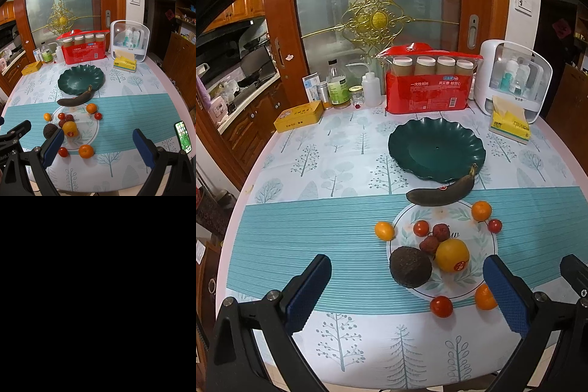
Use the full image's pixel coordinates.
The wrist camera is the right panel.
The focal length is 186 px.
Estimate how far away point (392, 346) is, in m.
0.222
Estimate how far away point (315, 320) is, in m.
0.238
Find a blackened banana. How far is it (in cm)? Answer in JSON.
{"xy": [440, 193], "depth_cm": 33.9}
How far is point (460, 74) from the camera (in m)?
0.449
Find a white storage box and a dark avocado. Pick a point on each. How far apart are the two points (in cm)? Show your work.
White storage box: pixel (516, 83), depth ~ 45.1 cm
Dark avocado: pixel (411, 267), depth ~ 24.0 cm
Offset in the image plane ~ 62.8 cm
Depth offset = 45.1 - 24.0 = 21.1 cm
Straight-line distance = sqrt(offset in the image plane**2 + depth offset**2) = sqrt(62.8**2 + 21.1**2) = 66.2 cm
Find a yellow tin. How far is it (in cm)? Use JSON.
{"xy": [299, 116], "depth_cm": 51.6}
